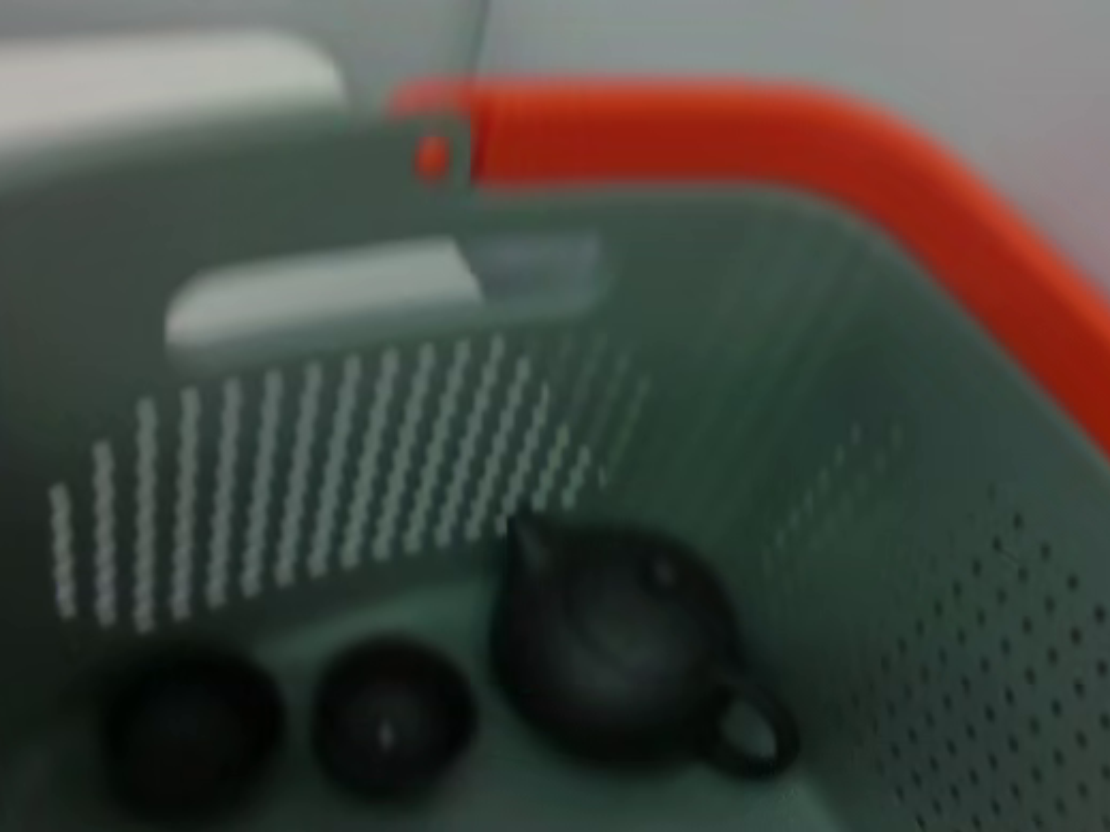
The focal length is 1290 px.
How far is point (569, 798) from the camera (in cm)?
38.5
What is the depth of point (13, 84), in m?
0.54
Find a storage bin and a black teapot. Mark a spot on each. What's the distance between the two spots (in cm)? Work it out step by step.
Storage bin: at (762, 332), depth ≈ 36.6 cm
Black teapot: at (614, 625), depth ≈ 37.7 cm
Offset in the image plane ≈ 9.4 cm
Depth offset = 37.7 − 36.6 = 1.1 cm
Straight-line distance = √(offset in the image plane² + depth offset²) = √(9.4² + 1.1²) = 9.5 cm
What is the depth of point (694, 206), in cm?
33.2
